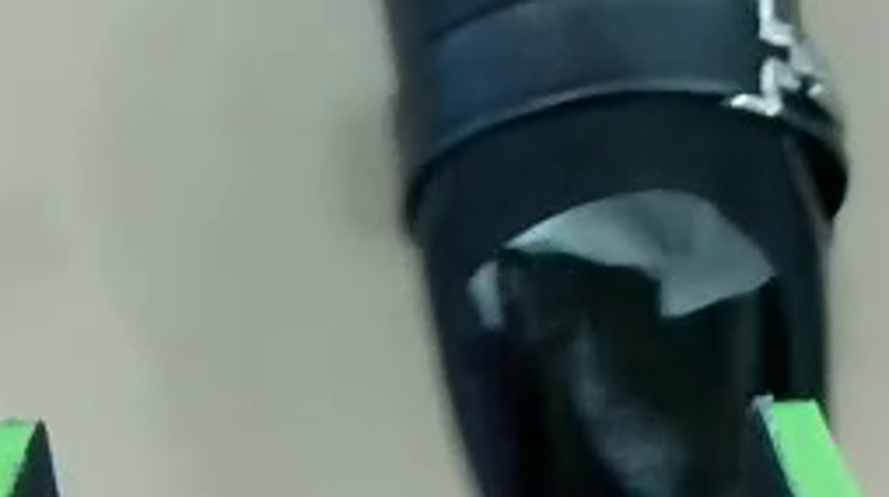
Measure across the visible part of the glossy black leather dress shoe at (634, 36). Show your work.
Physical size ≈ 7.0 cm
Opposite edges: (402, 67), (794, 16)
Apparent size = √((794 - 402)² + (67 - 16)²) = 395 px
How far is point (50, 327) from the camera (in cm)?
32.2
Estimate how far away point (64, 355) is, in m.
0.323
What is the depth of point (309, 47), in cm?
30.1
